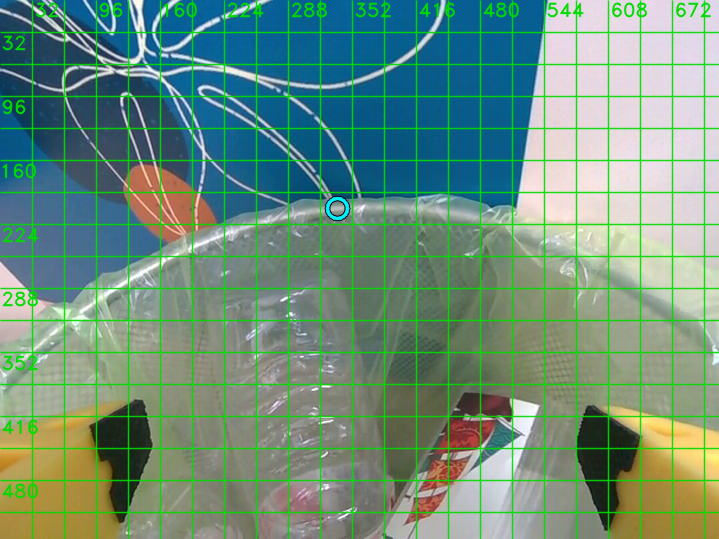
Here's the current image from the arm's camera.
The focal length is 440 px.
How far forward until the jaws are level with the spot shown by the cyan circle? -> Around 11.8 cm.
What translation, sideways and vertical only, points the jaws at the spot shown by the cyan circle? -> Left by 1.1 cm, then up by 0.9 cm.
